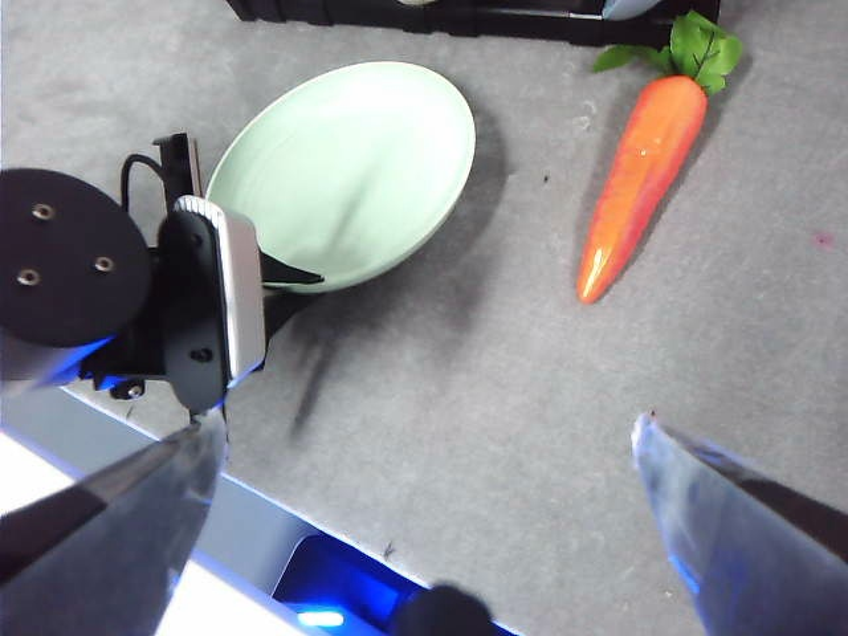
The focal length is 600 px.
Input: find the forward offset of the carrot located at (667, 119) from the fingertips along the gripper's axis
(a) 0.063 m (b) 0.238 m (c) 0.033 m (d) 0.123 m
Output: b
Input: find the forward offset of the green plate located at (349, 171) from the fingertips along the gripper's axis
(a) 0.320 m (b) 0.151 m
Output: a
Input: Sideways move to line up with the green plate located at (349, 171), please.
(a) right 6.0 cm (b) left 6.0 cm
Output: b
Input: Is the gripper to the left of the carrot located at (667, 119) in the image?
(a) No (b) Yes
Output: b
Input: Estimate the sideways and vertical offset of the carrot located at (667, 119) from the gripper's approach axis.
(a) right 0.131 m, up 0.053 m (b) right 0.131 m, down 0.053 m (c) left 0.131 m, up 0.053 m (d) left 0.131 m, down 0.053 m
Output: a
